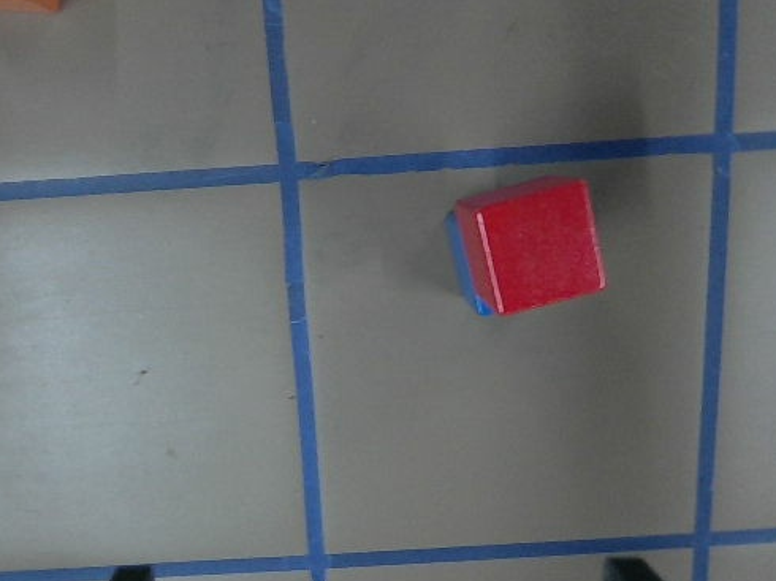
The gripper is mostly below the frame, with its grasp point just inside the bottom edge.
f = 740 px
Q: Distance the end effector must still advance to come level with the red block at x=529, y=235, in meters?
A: About 0.173m, forward only.
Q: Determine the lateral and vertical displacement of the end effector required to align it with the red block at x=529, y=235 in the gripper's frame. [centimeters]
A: Go 8.0cm to the right and 7.4cm up.
